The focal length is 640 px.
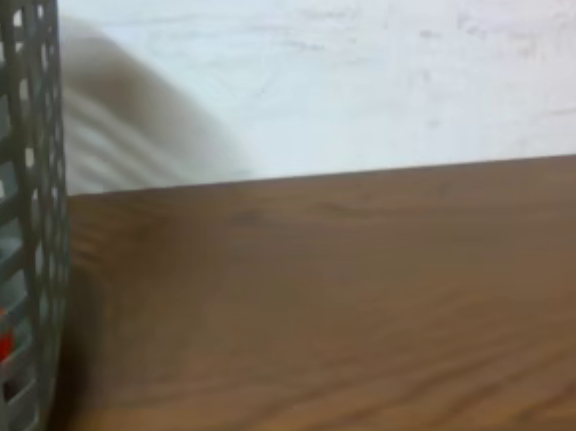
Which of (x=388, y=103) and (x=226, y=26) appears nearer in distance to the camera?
(x=226, y=26)

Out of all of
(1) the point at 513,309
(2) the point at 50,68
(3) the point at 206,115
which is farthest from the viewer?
(3) the point at 206,115

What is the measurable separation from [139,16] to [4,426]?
15.68 inches

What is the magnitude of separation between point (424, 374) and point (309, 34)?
0.339m

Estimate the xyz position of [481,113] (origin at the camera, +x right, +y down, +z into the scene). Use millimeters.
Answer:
(190, -100, 667)

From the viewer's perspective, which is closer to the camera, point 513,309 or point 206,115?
point 513,309

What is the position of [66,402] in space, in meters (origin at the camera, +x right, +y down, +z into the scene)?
(-0.127, 0.107, 0.352)

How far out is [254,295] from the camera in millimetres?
456

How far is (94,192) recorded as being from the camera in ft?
2.021

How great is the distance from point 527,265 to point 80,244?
1.159 ft

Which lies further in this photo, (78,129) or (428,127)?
(428,127)

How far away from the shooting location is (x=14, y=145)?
0.219m

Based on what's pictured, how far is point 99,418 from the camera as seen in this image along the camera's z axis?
1.121ft

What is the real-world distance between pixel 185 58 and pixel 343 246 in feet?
0.728

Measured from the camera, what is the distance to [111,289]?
1.511 feet

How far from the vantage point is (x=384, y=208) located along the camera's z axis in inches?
23.12

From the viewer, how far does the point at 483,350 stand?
0.405 m

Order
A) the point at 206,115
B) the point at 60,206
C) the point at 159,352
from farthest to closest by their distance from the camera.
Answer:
the point at 206,115 > the point at 159,352 > the point at 60,206

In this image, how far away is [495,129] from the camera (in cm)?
67.8

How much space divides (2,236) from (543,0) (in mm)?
559

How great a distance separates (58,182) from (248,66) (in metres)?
0.297

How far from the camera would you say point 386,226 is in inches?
21.86

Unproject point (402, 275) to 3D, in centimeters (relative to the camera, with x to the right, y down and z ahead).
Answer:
(8.3, 4.5, 48.5)
